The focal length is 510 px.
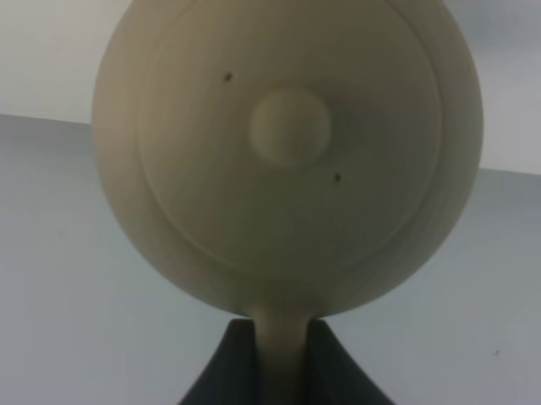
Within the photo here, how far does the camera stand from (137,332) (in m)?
0.350
